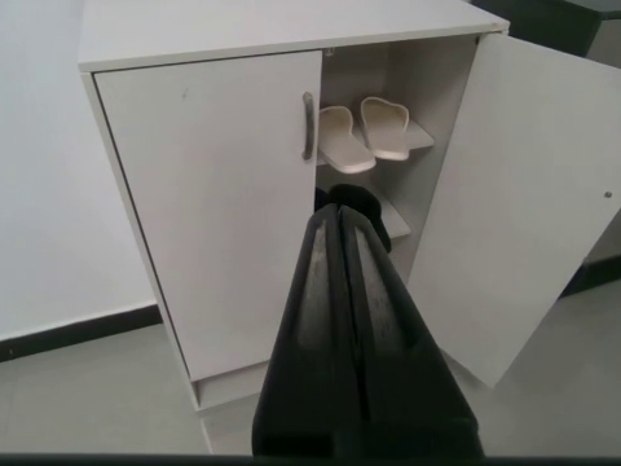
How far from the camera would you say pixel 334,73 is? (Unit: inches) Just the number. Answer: 30.6
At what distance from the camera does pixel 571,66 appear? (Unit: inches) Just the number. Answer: 19.2
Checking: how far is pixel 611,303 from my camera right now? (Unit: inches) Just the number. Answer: 45.8
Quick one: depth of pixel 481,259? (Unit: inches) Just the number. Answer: 27.8
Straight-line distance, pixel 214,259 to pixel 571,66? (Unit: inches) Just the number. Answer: 19.6
